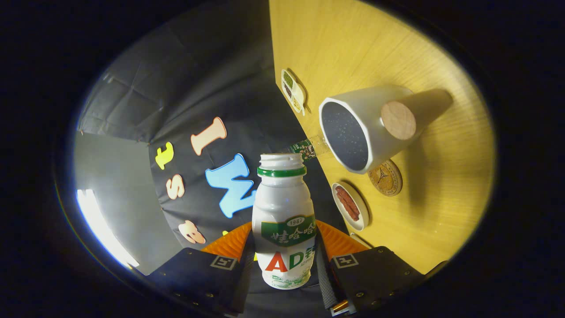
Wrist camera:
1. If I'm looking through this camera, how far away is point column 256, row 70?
around 28.2 inches
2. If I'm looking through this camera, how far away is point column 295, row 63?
around 13.1 inches
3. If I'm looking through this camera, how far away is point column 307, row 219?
around 4.1 inches
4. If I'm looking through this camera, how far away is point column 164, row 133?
around 32.0 inches
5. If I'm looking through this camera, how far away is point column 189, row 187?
around 33.6 inches
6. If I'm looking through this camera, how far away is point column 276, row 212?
around 3.8 inches
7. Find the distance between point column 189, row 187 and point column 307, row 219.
around 41.0 inches
